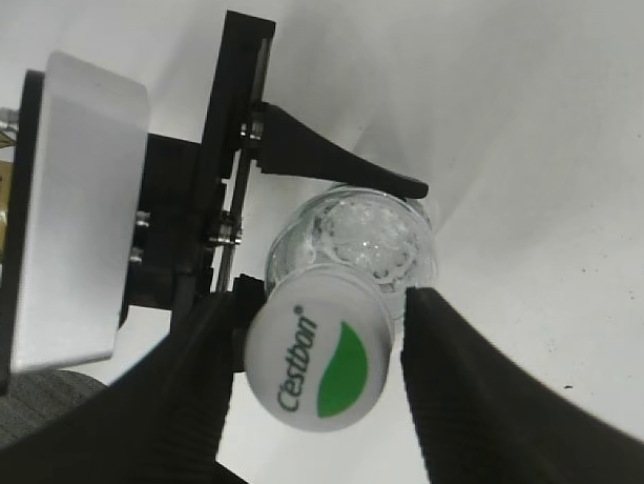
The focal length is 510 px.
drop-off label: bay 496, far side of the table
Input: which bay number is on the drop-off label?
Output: The label says bay 496.
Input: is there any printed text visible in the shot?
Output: Yes, there is.
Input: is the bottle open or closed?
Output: It's closed, with its cap on.
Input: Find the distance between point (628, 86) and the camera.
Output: 243 millimeters
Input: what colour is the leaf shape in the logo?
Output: The leaf shape is green.
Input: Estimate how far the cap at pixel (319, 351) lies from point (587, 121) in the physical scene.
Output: 208 millimeters
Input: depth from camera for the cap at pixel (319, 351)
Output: 110 millimeters
